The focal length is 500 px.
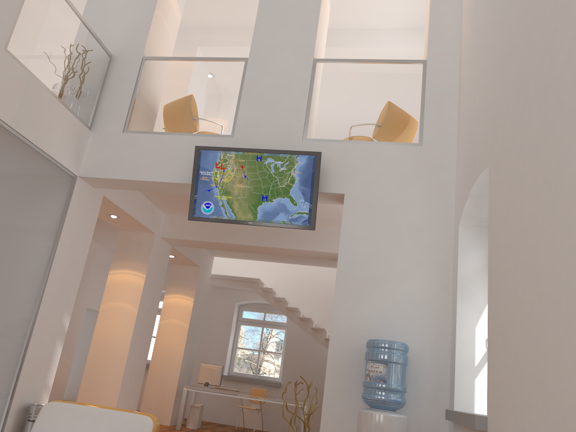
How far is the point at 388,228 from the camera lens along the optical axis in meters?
5.08

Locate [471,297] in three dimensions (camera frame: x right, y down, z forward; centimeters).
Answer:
(163, 73, 443)

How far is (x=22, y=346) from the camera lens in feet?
17.1

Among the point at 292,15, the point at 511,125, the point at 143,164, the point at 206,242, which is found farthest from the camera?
the point at 206,242

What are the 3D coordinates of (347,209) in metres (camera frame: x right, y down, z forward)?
(0.63, -0.07, 5.22)

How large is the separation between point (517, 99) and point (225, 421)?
9877 millimetres

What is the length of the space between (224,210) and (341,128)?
159cm

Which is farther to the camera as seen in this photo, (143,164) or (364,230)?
(143,164)

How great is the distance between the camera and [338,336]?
189 inches

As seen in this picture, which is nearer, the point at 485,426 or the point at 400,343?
the point at 485,426

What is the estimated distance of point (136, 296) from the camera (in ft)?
25.2

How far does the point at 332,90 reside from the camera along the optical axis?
5752mm

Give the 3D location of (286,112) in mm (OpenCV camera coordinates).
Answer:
(-23, -1193, 5732)

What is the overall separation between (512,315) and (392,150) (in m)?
3.07

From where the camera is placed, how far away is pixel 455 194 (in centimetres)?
504

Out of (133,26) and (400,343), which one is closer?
(400,343)

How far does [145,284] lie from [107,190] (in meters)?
1.88

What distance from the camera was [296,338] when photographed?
36.7 feet

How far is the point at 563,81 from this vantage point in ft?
6.68

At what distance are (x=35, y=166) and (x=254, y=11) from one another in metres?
5.01

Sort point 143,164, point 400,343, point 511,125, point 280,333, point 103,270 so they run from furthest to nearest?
1. point 280,333
2. point 103,270
3. point 143,164
4. point 400,343
5. point 511,125

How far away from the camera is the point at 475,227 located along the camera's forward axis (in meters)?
4.63

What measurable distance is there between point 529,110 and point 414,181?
269 centimetres
